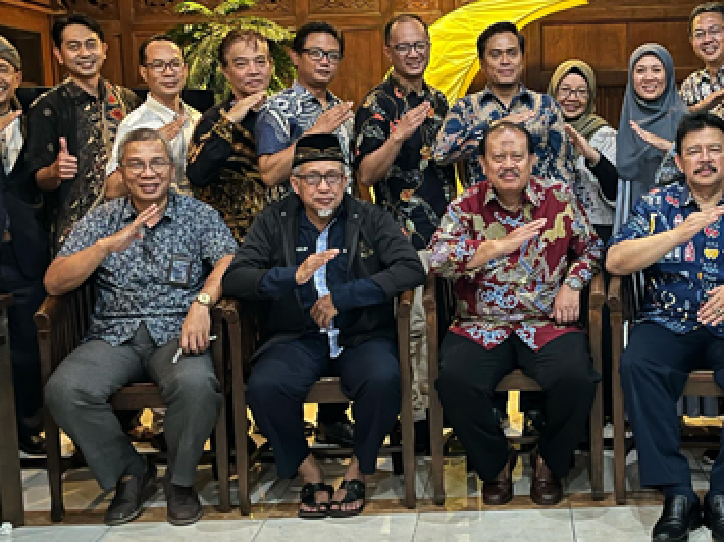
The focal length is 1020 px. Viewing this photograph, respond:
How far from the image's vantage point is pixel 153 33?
7091 mm

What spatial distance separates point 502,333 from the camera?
3.16 m

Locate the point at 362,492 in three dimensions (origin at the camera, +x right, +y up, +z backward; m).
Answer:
(0.01, -0.68, -3.20)

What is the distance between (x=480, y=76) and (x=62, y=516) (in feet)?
13.6

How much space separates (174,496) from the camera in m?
3.27

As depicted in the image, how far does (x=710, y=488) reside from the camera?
284 centimetres

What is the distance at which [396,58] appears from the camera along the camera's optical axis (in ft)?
11.7

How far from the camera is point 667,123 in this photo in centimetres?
339

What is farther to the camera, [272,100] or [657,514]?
[272,100]

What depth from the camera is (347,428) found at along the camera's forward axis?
3.80m

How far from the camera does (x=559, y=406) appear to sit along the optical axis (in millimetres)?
3078

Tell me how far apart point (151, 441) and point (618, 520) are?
1.88 metres

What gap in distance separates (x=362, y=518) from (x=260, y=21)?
363cm

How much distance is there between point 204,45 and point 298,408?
305cm

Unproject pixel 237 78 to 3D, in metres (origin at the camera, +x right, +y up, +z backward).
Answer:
(-0.43, 0.68, -3.68)

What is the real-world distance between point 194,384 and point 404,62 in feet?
4.24

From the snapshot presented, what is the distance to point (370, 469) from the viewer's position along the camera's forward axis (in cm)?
319

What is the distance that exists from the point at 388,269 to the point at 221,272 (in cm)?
53

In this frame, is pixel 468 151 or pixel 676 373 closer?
pixel 676 373

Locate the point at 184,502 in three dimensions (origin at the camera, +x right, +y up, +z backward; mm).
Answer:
(-531, -706, -3260)
